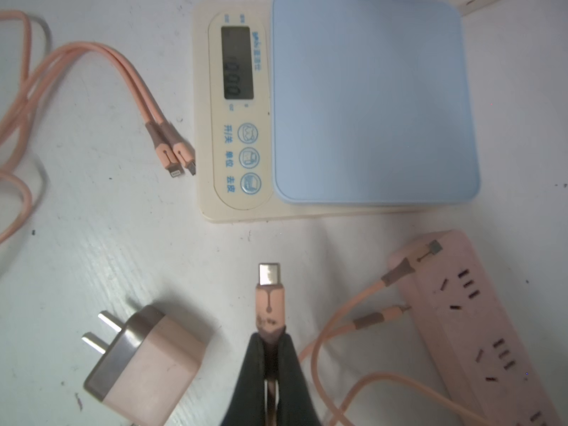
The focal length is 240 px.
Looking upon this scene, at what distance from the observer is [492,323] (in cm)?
15.6

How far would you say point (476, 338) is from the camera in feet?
0.501

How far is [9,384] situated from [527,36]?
1.472 feet

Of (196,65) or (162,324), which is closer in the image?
(162,324)

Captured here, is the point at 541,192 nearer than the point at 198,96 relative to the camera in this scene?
No

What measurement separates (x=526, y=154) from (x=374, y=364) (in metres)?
0.200

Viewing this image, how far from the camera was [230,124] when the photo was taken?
0.509 feet

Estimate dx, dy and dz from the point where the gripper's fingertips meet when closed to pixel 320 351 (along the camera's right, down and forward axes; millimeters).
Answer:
(29, 35, 65)

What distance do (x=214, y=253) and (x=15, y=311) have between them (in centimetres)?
12.0

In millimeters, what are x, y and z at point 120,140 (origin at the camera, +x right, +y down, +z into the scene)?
(-110, -46, 153)

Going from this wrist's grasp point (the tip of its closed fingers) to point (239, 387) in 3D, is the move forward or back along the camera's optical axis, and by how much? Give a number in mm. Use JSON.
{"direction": "back", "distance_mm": 27}

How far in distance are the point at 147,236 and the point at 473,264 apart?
0.208 m

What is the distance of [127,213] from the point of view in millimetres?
149

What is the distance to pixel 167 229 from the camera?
152 mm

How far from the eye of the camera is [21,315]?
0.132m

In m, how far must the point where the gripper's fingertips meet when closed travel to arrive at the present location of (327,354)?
0.083

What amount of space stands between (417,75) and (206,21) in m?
0.147

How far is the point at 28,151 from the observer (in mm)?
142

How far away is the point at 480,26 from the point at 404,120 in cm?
14.7

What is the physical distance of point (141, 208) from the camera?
150 millimetres

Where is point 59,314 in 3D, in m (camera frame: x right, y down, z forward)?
(-0.136, 0.057, 0.136)

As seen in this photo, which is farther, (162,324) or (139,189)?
(139,189)

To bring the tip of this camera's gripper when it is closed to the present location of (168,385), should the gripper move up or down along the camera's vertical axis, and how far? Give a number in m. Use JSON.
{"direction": "down", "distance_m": 0.034}

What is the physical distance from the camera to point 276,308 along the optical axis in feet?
0.280

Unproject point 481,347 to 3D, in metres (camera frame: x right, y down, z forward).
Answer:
(0.118, 0.076, 0.152)
